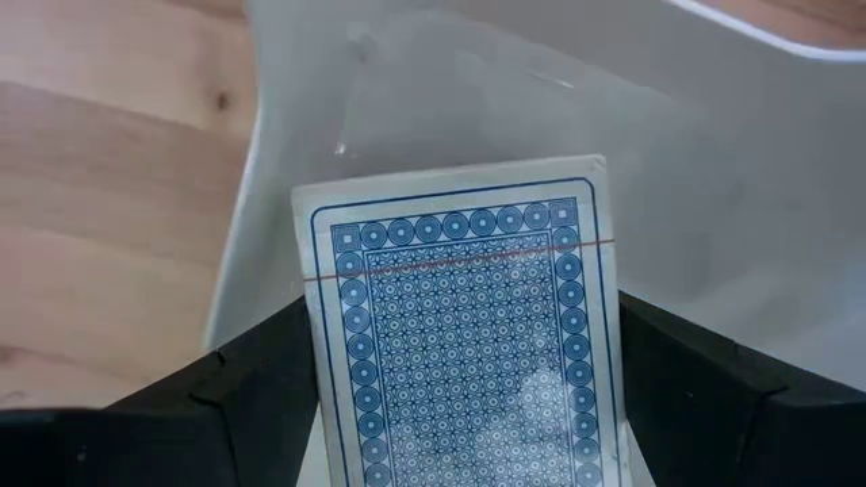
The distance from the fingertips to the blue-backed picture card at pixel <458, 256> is 2.7 cm.
